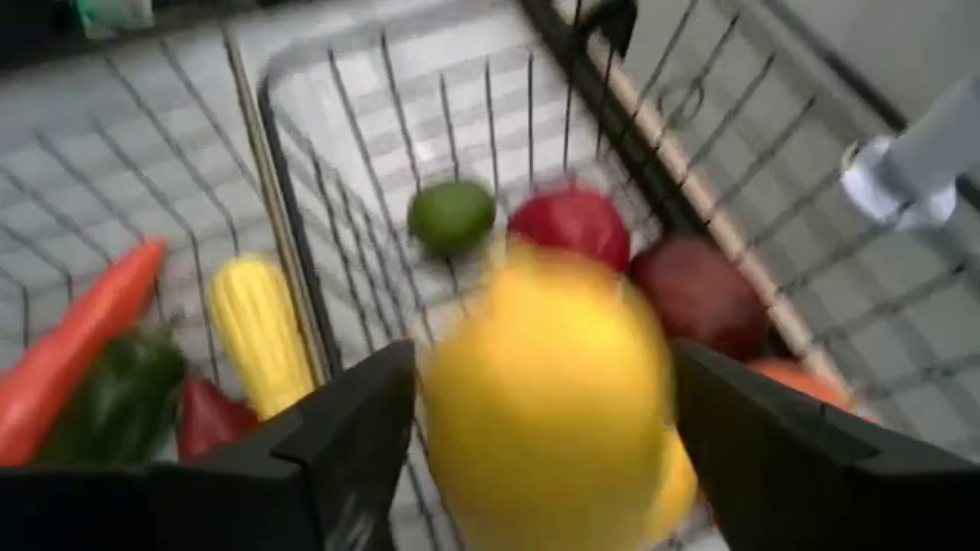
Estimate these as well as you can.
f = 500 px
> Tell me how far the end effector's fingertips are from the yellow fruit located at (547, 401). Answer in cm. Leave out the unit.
3.0
